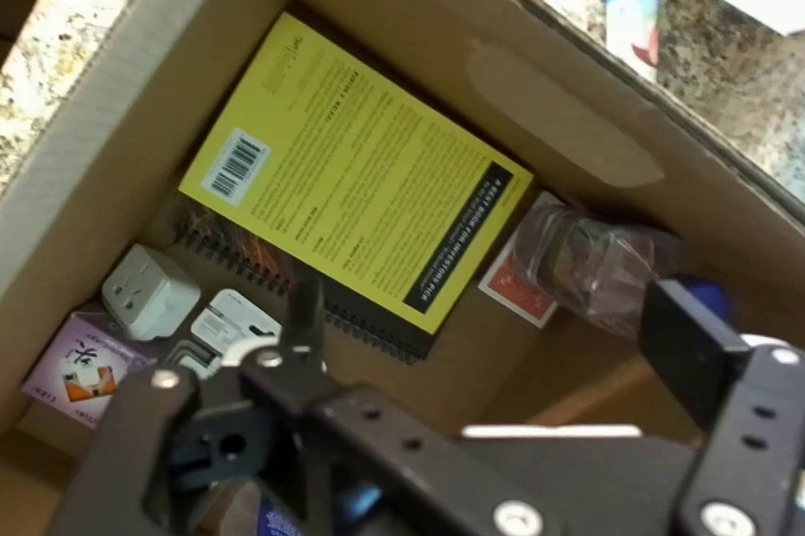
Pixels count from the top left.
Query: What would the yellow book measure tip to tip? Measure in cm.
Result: around 20.8 centimetres
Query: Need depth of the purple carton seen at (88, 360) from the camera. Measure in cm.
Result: around 38.3 centimetres
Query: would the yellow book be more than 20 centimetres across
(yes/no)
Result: no
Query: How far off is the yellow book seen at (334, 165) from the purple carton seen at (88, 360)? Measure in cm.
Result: around 20.6 centimetres
